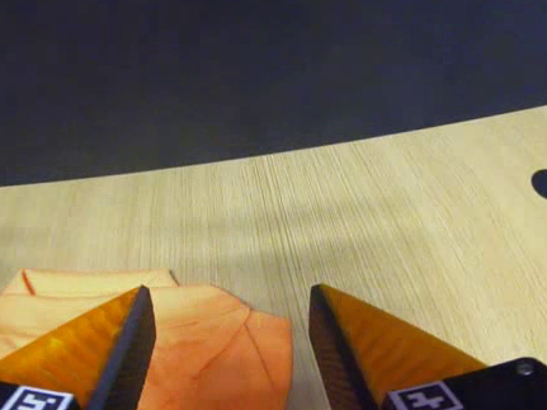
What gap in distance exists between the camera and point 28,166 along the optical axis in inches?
15.42

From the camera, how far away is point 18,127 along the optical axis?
0.336 m

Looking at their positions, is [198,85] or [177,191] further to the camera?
[177,191]

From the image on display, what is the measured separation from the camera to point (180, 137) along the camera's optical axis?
1.272 feet

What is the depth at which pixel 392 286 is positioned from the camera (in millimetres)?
310

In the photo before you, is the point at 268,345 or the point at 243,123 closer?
the point at 268,345

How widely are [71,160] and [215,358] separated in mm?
276

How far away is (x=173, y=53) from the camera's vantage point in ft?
0.966

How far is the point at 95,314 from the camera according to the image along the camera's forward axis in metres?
0.128

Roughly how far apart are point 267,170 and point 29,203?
269 mm

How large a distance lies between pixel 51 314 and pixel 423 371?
11.63 inches

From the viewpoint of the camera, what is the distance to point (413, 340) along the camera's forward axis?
0.114 m

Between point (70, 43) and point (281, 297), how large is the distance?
0.920 ft

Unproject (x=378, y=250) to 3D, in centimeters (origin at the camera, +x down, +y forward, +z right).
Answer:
(4.6, 33.7, 8.9)

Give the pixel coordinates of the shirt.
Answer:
[194,408]

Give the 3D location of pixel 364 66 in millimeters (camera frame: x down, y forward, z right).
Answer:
(-138, 342, 86)

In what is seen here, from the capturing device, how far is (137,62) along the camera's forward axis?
29.6cm

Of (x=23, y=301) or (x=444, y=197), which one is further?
(x=444, y=197)
